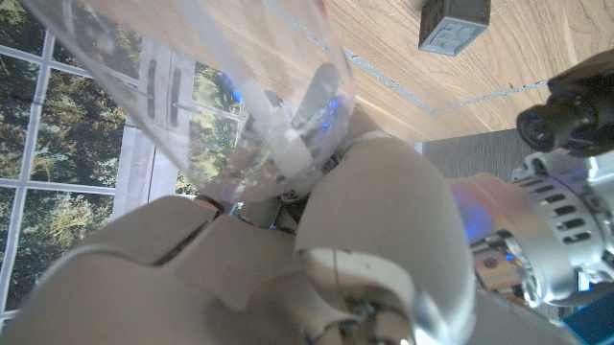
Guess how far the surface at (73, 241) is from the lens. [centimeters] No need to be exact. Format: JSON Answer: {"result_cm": 39}
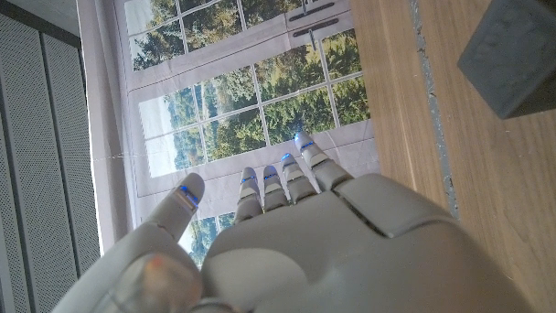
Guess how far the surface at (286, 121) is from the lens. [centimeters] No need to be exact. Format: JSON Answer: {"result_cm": 59}
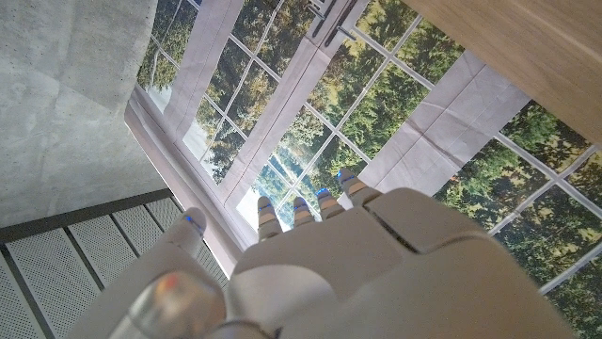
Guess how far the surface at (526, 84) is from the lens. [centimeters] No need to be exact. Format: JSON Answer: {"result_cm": 39}
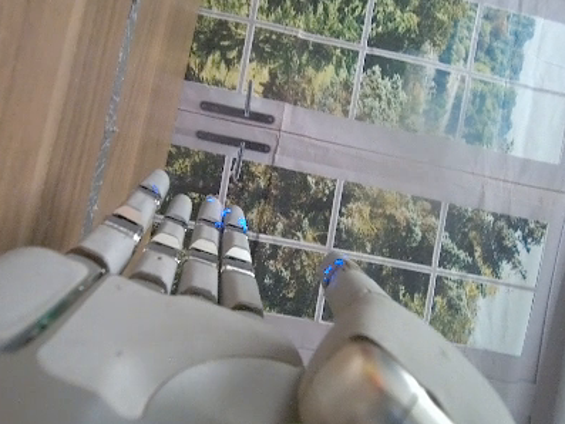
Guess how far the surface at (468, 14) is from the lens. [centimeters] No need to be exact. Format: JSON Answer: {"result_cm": 62}
